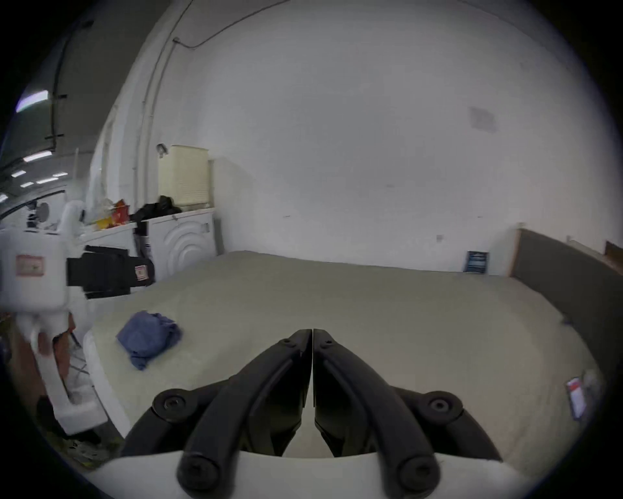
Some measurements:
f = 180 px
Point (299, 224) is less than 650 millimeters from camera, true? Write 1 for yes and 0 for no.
0

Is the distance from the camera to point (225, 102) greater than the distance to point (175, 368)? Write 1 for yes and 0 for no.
1

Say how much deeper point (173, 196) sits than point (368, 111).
It's 131 millimeters deeper.

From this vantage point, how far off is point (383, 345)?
Its depth is about 429 millimeters.

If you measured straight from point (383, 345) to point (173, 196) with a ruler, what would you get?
About 1410 millimeters.

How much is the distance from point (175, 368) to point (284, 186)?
I'd say 1127 millimeters.

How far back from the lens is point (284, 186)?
Close to 1169 millimeters.

